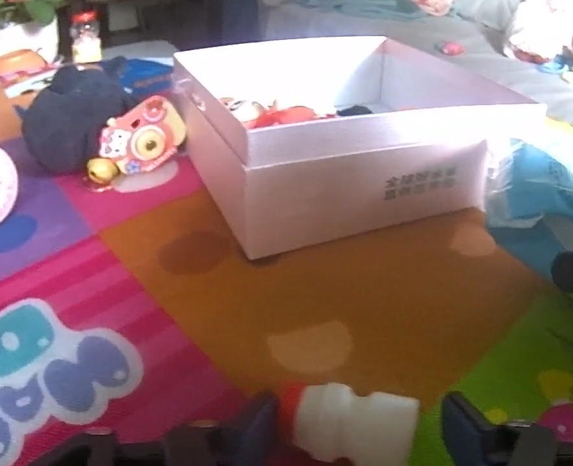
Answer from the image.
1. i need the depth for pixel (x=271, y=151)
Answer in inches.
Approximately 8.4 inches.
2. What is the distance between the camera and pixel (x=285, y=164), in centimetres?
Close to 21.8 centimetres.
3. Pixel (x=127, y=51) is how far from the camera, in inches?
49.0 inches.
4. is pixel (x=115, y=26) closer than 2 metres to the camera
no
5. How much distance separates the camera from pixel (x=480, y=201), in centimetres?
About 28.2 centimetres.
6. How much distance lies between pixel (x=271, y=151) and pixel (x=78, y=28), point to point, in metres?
Close to 1.191 metres.
